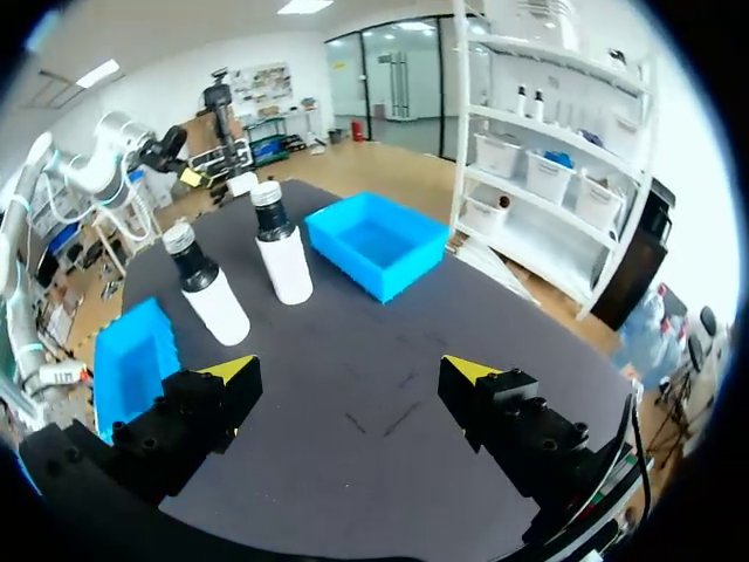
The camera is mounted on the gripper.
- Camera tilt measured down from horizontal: 44°
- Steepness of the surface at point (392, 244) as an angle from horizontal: 3°
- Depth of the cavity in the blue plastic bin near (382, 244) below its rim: 69mm
